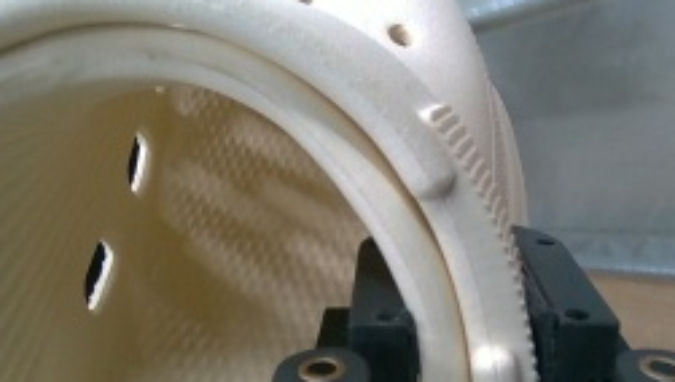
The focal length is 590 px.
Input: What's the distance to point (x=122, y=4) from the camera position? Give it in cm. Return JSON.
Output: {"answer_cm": 7.6}
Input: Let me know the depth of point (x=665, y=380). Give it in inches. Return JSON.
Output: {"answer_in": 2.5}
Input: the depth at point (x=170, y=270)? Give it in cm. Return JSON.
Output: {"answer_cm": 17.3}
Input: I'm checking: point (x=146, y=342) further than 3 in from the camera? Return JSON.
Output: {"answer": true}
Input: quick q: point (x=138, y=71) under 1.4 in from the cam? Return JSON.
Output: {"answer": false}
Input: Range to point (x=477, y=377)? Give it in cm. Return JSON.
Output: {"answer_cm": 7.1}
